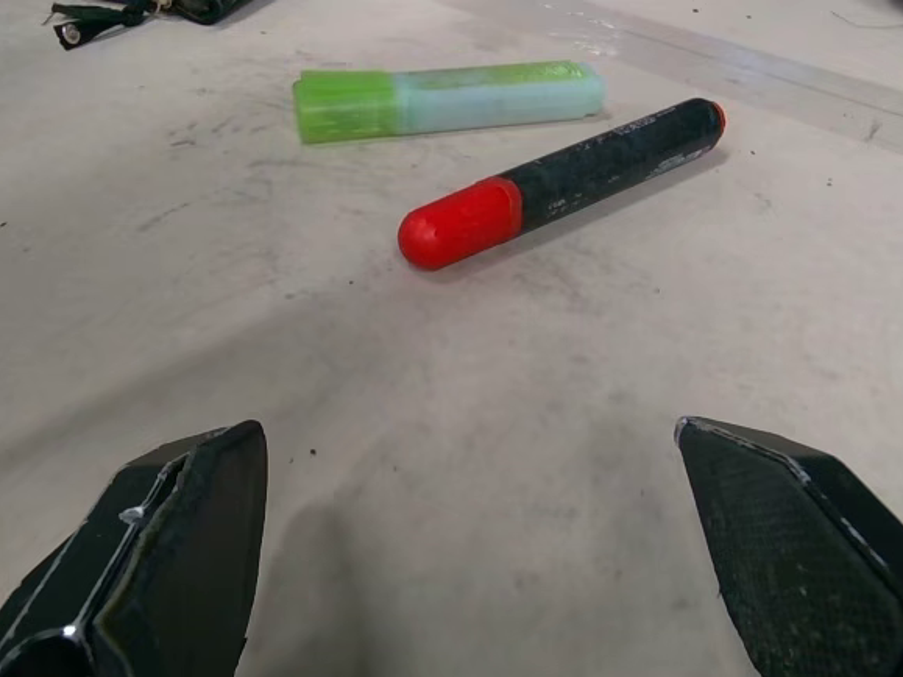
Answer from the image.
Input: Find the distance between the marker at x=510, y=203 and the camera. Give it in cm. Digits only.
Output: 15.9
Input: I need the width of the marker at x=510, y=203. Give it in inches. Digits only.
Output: 0.7
